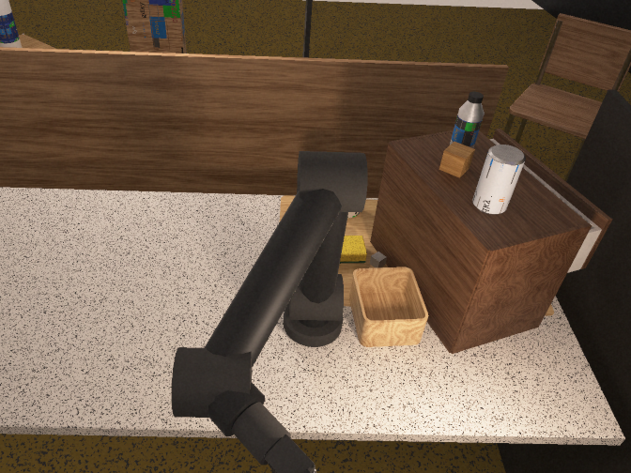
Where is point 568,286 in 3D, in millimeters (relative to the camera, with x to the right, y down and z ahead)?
(704, 140, 1597)

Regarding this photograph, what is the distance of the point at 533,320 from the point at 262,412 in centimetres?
74.8

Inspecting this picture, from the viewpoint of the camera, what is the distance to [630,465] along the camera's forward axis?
4.302 feet

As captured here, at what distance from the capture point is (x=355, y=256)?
139.2cm

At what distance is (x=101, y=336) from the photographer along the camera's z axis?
1.179 m

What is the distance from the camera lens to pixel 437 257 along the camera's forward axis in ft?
3.888

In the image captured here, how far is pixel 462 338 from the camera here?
3.904 ft

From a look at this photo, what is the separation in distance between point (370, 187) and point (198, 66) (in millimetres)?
718

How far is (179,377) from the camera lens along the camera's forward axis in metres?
0.765

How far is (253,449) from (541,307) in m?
0.764

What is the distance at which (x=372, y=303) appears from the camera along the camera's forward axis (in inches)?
51.44

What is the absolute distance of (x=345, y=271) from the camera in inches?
54.46

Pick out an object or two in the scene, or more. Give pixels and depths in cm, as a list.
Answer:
- bin (387,303): 131.0 cm
- bottle (469,120): 121.4 cm
- block (456,159): 116.8 cm
- can (499,178): 104.3 cm

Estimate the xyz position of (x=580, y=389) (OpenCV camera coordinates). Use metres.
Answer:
(0.544, 0.314, 1.178)

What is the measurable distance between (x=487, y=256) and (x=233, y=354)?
20.00 inches

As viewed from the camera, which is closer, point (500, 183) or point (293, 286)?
point (293, 286)

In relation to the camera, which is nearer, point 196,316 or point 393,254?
point 196,316
